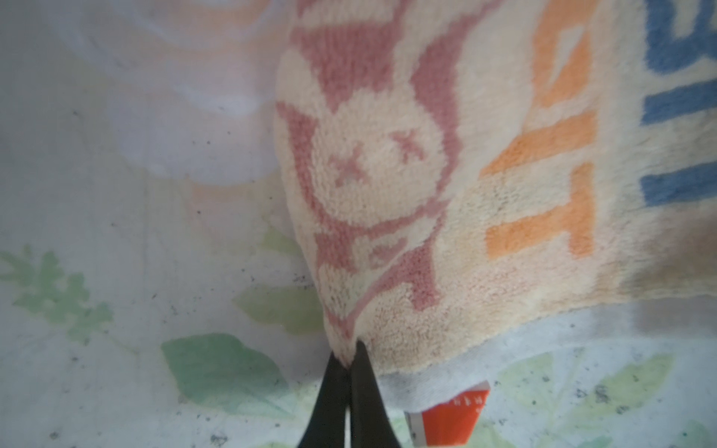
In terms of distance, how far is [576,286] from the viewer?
94 millimetres

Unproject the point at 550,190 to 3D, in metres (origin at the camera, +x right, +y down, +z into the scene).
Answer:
(0.066, -0.008, 0.083)

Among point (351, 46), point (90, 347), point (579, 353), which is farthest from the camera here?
point (579, 353)

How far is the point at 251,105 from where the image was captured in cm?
7.4

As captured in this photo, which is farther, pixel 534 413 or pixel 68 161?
pixel 534 413

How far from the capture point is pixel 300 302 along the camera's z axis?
90 mm

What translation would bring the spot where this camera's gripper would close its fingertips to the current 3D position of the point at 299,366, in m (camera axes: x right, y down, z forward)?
(-0.018, 0.003, 0.002)

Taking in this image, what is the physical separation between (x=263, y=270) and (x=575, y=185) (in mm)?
108

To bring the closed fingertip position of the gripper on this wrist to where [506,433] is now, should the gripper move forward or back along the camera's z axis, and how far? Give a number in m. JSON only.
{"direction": "forward", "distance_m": 0.022}

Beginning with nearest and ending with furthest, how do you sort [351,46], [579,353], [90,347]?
[351,46] → [90,347] → [579,353]

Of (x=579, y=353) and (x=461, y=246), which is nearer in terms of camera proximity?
(x=461, y=246)

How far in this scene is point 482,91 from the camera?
7.0 cm

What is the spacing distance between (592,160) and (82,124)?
15.4 cm

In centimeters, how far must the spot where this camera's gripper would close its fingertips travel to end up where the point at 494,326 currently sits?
5.7

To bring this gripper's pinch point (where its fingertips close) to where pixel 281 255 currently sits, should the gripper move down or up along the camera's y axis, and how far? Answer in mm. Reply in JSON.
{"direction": "up", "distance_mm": 38}

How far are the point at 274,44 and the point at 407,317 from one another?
0.092 m

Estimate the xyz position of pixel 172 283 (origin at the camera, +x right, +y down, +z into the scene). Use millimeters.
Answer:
(-59, 21, 84)

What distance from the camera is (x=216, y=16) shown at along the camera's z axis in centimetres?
6.9

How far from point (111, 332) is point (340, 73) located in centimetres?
10.8

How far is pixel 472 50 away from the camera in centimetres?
6.7

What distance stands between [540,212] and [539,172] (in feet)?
0.043

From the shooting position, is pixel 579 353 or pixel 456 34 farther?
pixel 579 353

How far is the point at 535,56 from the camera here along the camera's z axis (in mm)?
71

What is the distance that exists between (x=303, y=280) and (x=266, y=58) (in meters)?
0.066

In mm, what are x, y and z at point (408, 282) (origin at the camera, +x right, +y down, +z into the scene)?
(21, 22, 88)

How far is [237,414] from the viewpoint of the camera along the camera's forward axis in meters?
0.098

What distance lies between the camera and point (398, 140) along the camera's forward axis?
71 mm
